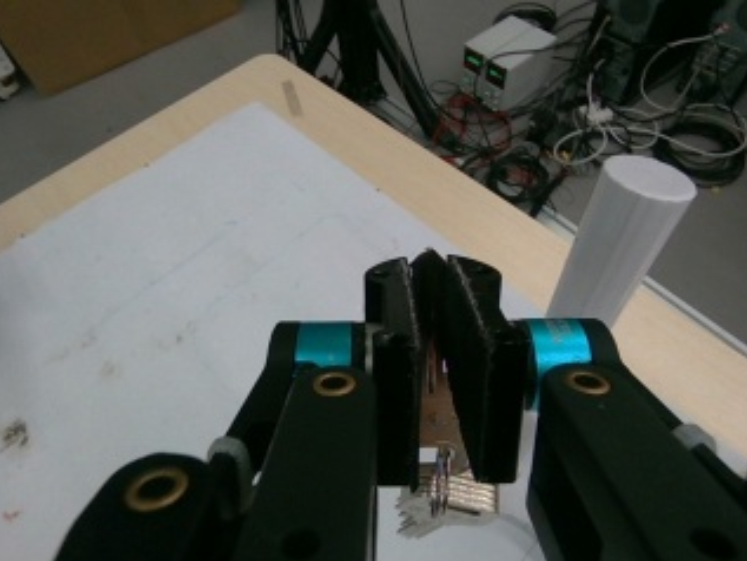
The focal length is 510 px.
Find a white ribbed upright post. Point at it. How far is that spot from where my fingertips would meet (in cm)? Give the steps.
Where the fingertips would meet: at (414, 312), depth ≈ 11.2 cm
White ribbed upright post: at (623, 236), depth ≈ 11.9 cm
Forward = object depth - fingertip depth = 11.9 - 11.2 = 0.7 cm
Right of the fingertips ≈ 4.9 cm
Down from the fingertips ≈ -1.7 cm
Straight-line distance = √(forward² + right² + down²) = √(0.7² + 4.9² + (-1.7)²) = 5.2 cm
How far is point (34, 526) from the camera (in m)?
0.33
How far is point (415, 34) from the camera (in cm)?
180.1
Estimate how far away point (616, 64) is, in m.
1.39
